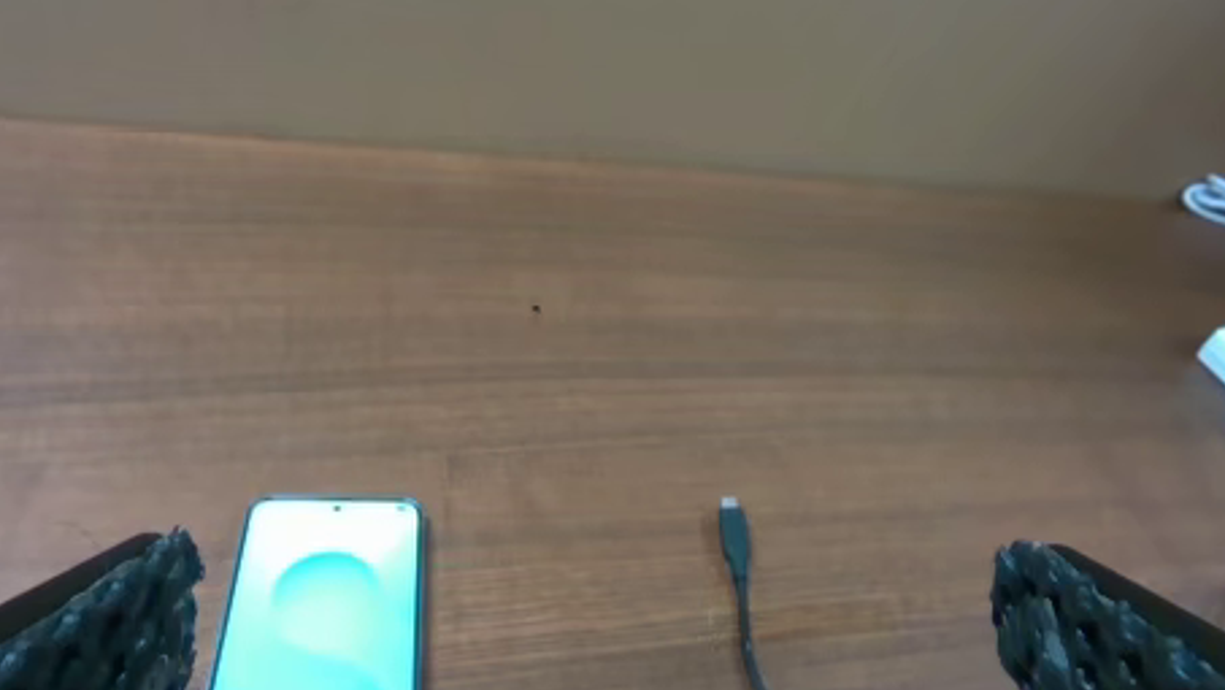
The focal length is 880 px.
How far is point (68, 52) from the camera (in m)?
0.527
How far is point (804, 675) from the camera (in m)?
0.350
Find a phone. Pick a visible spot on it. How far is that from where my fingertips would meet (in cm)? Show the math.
Where the fingertips would meet: pixel (604, 583), depth ≈ 9.5 cm
Phone: pixel (315, 688), depth ≈ 29.8 cm
Ahead = object depth - fingertip depth = 29.8 - 9.5 = 20.3 cm
Right of the fingertips ≈ -10.1 cm
Down from the fingertips ≈ 10.9 cm
Total distance = sqrt(ahead^2 + right^2 + down^2) = sqrt(20.3^2 + (-10.1)^2 + 10.9^2) = 25.2 cm
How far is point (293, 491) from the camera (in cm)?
36.9
